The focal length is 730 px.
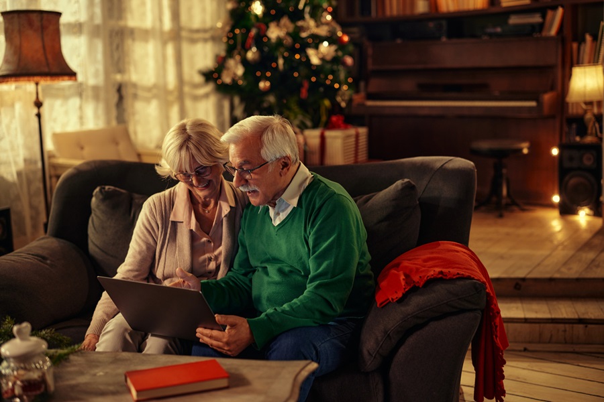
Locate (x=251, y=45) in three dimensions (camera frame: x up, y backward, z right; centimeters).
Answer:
(117, -548, -38)

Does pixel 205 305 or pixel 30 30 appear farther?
pixel 30 30

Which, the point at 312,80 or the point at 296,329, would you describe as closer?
the point at 296,329

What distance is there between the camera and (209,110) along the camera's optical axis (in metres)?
5.71

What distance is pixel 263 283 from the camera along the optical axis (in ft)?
7.25

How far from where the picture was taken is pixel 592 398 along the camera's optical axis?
105 inches

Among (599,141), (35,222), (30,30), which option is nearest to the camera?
(30,30)

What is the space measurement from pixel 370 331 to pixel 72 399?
2.75 ft

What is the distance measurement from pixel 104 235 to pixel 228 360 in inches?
43.9

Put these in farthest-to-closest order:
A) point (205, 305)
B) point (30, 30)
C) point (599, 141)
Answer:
point (599, 141), point (30, 30), point (205, 305)

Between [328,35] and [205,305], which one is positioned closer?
[205,305]

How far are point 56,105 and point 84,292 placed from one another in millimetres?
2216

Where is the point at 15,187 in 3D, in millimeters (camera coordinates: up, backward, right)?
(74, -4105, -1622)

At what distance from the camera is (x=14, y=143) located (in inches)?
161

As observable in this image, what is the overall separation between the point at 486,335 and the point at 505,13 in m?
4.36

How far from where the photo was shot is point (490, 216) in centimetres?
536

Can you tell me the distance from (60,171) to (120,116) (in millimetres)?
863

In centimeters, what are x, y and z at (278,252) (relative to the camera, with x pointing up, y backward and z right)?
(-16, -218, -7)

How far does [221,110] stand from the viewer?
228 inches

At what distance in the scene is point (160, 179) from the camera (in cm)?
280

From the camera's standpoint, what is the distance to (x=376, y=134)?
21.0 feet

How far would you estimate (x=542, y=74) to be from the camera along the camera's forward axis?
555 cm

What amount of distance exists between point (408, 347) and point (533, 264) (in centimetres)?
202
